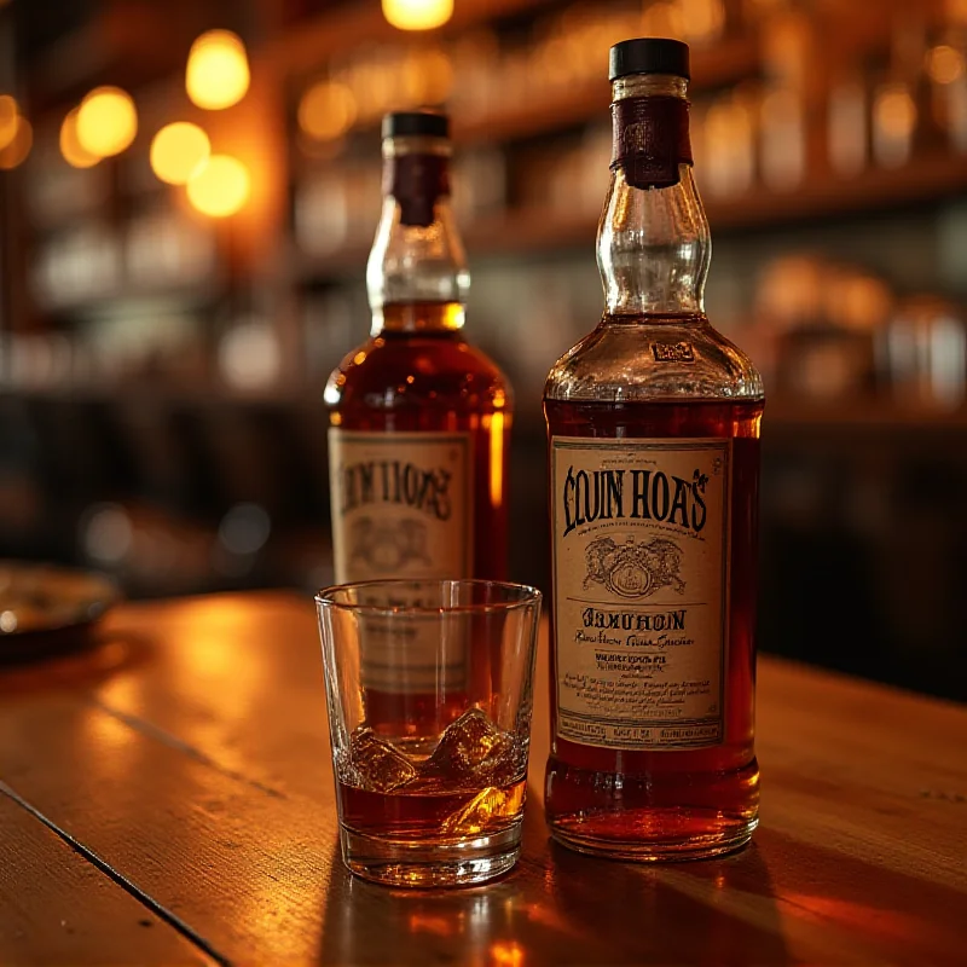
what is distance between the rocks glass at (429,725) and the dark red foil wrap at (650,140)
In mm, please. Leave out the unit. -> 225
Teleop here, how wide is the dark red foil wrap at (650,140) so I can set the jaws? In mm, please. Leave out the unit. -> 27
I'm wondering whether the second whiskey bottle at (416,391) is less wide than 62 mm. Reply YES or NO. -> NO
